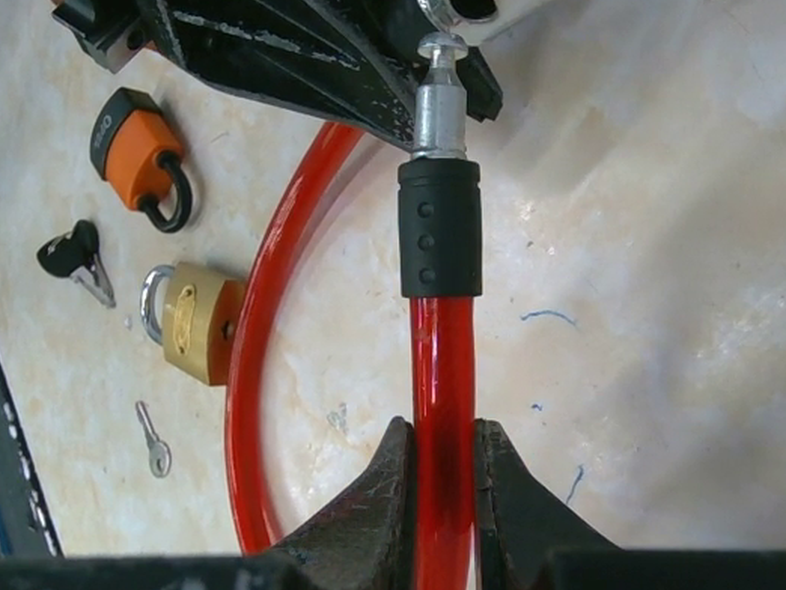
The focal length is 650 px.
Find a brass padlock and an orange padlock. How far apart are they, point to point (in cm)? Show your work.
Brass padlock: at (193, 330), depth ~ 28.0 cm
Orange padlock: at (134, 146), depth ~ 30.4 cm
Difference in the image plane ~ 9.5 cm
Depth difference = 30.4 - 28.0 = 2.4 cm
Distance = sqrt(difference in the image plane**2 + depth difference**2) = sqrt(9.5**2 + 2.4**2) = 9.8 cm
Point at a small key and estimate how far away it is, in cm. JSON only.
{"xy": [68, 256], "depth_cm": 36.3}
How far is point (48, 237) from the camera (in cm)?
41.3
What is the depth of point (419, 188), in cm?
11.7
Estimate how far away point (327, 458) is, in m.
0.256
